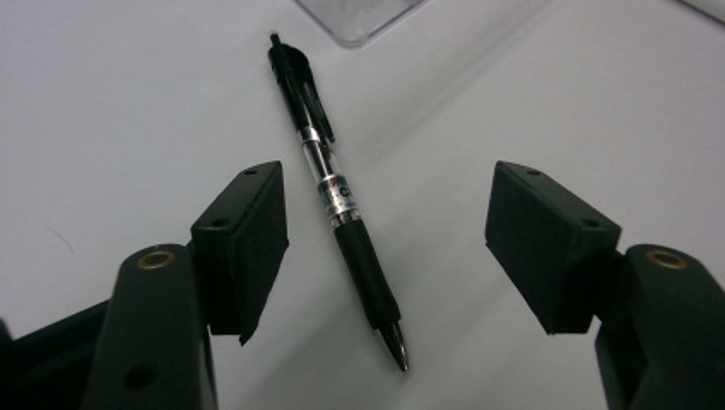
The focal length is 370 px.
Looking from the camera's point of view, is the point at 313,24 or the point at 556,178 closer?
the point at 556,178

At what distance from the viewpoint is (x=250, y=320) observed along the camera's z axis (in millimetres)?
81

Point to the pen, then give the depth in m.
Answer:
(342, 200), 0.142 m

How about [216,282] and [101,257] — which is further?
[101,257]

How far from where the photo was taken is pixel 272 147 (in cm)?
15.8

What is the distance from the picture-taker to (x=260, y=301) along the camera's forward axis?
0.087 metres

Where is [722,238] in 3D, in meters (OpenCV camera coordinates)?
(0.143, 0.013, 0.147)

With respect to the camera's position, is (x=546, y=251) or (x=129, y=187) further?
(x=129, y=187)

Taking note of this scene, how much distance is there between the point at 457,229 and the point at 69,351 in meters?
0.122

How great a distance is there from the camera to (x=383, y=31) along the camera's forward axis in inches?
7.04

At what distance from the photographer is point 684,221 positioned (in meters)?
0.149

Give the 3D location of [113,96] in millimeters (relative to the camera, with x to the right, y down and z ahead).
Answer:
(-112, -49, 165)

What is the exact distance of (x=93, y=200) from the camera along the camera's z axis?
149mm

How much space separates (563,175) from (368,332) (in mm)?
103

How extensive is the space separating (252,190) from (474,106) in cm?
11.6

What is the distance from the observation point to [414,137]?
160mm

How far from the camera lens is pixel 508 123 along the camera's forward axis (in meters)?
0.163

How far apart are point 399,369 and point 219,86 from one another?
0.141m
